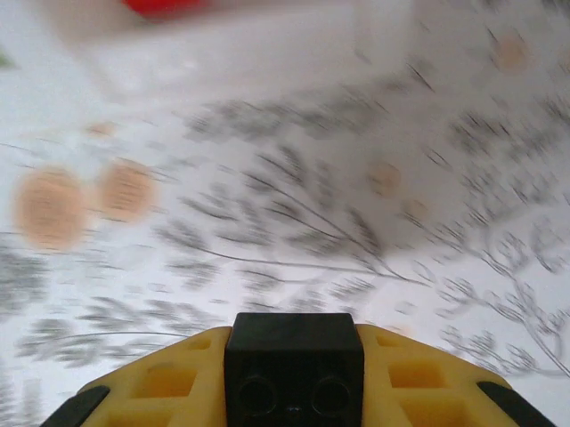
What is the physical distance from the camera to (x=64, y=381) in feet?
0.57

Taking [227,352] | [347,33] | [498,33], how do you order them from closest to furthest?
[227,352], [347,33], [498,33]

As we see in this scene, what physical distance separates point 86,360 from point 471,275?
7.27 inches

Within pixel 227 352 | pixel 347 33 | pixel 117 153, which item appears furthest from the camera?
pixel 117 153

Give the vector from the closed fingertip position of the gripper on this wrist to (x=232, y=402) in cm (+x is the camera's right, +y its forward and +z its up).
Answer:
(-1.0, -3.5, 0.4)

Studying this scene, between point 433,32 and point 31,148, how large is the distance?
195 mm

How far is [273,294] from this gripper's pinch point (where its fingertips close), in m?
0.06

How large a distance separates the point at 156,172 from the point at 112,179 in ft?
0.07

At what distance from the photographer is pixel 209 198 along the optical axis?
0.16m

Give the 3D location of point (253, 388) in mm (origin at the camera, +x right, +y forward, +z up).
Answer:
(-7, 66, -34)

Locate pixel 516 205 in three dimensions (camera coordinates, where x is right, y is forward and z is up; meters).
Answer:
(0.092, 0.139, 0.003)

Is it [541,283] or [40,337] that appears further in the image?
[40,337]

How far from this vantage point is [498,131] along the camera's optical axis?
5.46 inches

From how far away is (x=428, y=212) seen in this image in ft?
0.47

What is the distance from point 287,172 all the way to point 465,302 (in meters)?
0.09

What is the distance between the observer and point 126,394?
0.198 feet

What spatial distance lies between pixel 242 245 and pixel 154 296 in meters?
0.05

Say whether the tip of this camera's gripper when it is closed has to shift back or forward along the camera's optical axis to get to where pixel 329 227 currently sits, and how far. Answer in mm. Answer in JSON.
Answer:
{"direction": "forward", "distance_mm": 57}

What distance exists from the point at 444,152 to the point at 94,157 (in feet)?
0.52

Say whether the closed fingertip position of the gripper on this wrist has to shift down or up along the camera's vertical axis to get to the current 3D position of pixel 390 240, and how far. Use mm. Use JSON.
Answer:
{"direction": "up", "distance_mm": 24}

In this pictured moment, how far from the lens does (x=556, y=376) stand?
0.14 metres

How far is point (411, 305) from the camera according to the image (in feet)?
0.48

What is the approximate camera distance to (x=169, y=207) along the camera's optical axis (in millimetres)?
162

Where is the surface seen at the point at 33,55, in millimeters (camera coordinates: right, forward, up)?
(-82, 111, 51)

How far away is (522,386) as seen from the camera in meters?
0.14

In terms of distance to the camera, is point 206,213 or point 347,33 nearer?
point 347,33

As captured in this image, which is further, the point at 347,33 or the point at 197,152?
the point at 197,152
